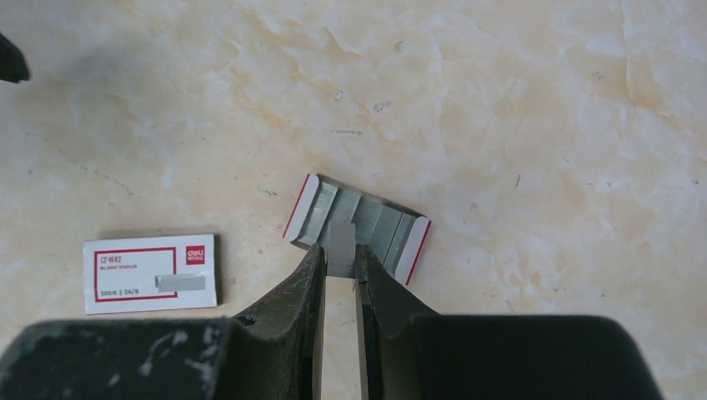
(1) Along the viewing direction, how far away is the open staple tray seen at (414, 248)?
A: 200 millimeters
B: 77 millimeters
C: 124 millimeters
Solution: A
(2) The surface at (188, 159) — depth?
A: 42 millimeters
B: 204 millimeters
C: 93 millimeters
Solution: B
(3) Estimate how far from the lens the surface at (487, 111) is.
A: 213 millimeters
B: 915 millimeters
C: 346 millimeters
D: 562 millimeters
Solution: A
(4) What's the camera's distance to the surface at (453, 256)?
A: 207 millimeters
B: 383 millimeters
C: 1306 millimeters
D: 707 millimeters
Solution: A
